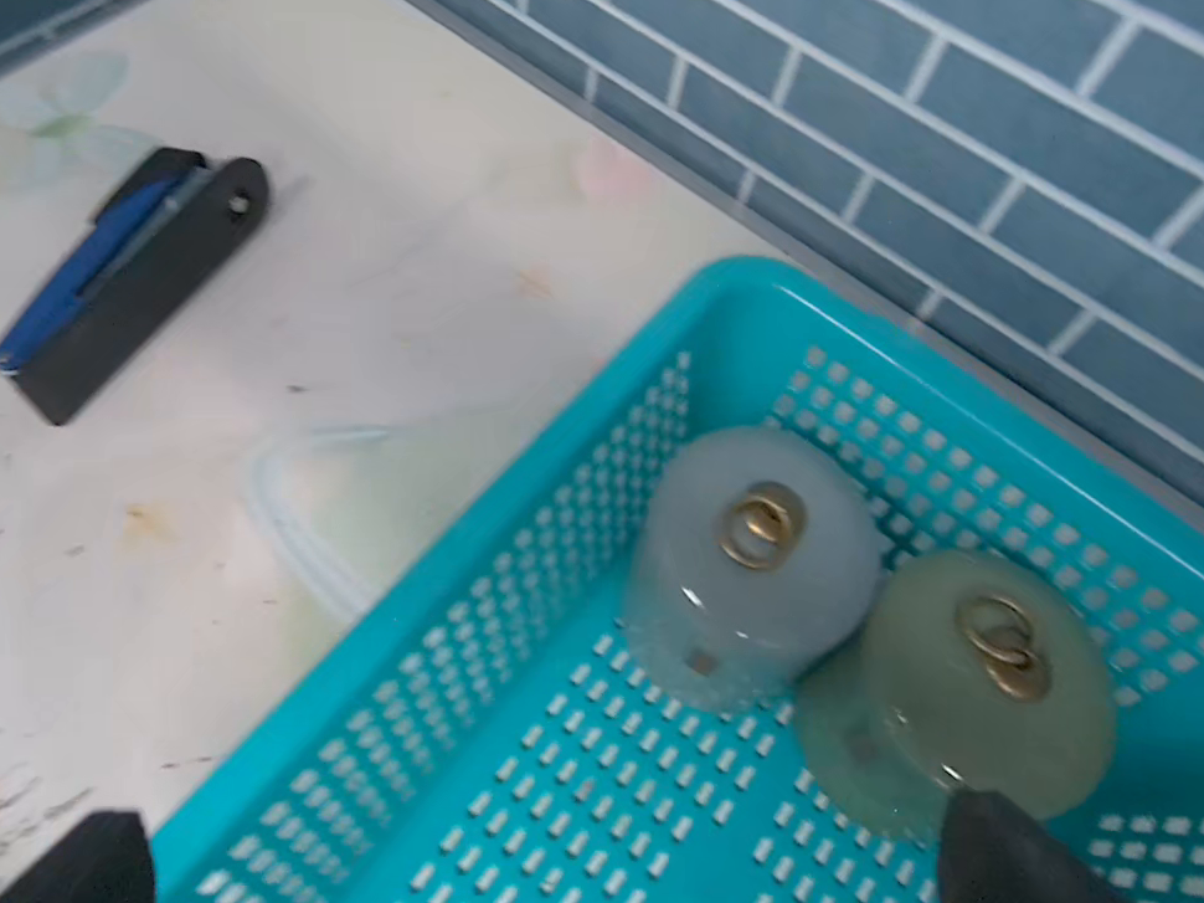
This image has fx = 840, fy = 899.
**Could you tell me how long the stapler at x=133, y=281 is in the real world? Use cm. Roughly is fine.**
approx. 15 cm

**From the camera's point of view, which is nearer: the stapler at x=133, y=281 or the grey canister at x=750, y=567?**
the grey canister

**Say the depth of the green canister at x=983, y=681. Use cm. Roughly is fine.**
approx. 27 cm

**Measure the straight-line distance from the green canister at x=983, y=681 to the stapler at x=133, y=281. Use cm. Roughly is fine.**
approx. 39 cm

